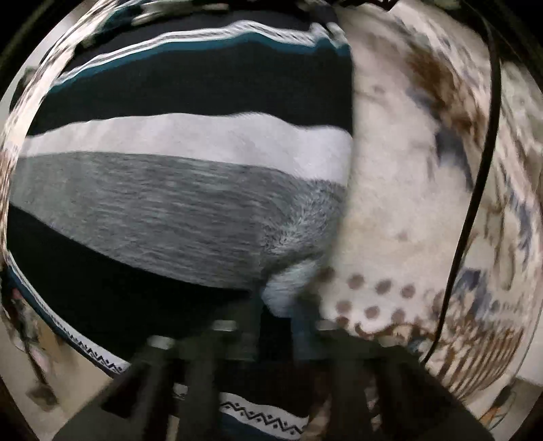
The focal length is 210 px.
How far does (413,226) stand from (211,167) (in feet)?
0.510

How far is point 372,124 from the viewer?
141 millimetres

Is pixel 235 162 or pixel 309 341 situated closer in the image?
pixel 309 341

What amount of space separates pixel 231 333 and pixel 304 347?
29 mm

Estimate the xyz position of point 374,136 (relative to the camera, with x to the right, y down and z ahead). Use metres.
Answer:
(0.080, -0.073, 0.140)

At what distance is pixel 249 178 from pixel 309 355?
0.105 metres

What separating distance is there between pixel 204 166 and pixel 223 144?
0.066 ft

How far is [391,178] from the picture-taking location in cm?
13.9

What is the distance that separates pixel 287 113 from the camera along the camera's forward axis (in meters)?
0.133

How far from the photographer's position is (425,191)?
13.8cm

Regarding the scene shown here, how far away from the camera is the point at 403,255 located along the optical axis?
0.449 ft

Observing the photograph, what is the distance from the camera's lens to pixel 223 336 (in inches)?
2.78

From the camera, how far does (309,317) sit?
0.278 ft

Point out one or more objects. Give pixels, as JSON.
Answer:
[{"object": "striped sweater", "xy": [189, 204]}]

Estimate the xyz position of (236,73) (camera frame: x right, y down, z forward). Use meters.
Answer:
(-0.032, -0.132, 0.139)

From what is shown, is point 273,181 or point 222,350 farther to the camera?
point 273,181

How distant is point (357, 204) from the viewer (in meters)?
0.140
